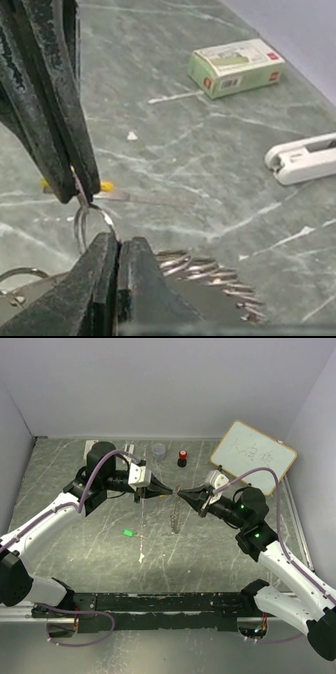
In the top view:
> What is the longest measurement of the small pale box at (236, 67), in mm? A rough figure will do. Format: JSON
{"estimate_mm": 120}
> What's the actual width across the small pale box at (236, 67), in mm? A rough figure will do. Format: JSON
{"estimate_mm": 65}
> What's the as-the-crow-flies distance from the small pale box at (236, 67) to the white clip at (312, 159), in mm? A rough figure will do. Format: JSON
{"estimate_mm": 154}
> How far is the white clip at (312, 159) from where the picture was taken, in mm? A rough figure will do. Format: JSON
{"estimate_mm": 609}
> Estimate the camera's range to the small pale box at (236, 67). Give it in mm. A rough figure will do. Format: JSON
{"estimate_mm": 689}
